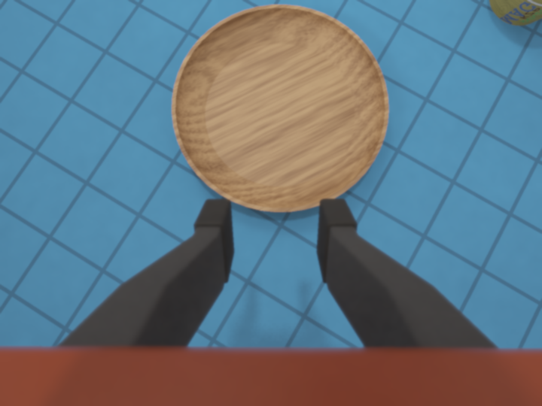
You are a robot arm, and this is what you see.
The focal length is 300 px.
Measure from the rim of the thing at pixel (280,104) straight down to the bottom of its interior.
about 18 mm
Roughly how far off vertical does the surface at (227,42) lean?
about 54°
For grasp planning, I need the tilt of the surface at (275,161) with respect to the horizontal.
about 0°
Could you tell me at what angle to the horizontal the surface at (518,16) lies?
about 76°
